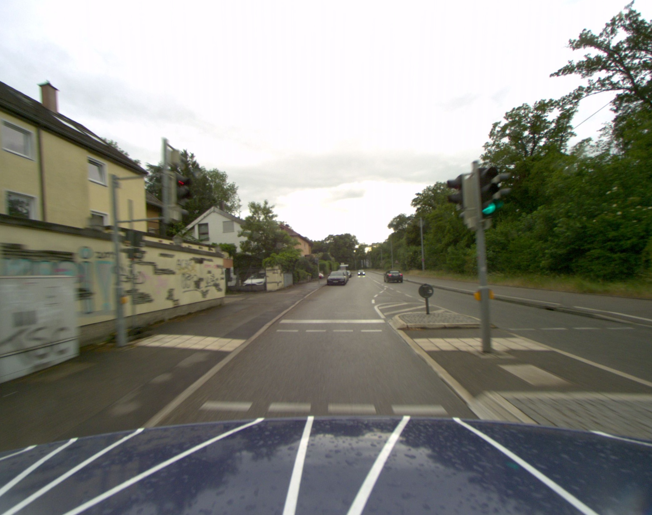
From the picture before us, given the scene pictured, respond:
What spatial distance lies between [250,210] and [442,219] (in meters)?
28.0

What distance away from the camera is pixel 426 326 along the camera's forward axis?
7425mm

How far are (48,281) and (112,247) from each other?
1.56 metres

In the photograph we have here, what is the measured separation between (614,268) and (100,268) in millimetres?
18946

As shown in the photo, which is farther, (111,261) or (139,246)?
(139,246)

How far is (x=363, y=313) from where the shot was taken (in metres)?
10.7

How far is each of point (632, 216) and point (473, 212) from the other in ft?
47.7

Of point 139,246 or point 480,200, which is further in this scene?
point 139,246

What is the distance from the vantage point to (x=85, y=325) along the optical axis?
5.22 m

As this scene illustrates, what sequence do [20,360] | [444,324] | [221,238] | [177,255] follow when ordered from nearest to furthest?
[20,360], [444,324], [177,255], [221,238]

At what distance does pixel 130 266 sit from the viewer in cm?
650

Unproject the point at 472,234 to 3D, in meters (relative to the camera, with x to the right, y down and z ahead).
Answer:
(2.50, -0.37, 5.07)

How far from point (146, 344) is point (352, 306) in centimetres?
853

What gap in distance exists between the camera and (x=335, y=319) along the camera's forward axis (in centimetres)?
959

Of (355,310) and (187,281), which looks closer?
(187,281)

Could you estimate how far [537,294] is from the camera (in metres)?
14.2

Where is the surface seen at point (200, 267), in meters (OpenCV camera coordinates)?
(-4.57, 0.39, 10.01)

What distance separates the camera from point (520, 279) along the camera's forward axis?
58.8ft

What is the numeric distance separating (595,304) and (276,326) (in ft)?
36.7

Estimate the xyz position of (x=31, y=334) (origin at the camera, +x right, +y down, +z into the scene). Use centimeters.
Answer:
(-436, 114, 390)

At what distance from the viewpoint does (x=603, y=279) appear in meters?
13.9

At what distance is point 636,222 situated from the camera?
14.3 meters

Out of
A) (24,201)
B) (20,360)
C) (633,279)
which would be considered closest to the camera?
(20,360)
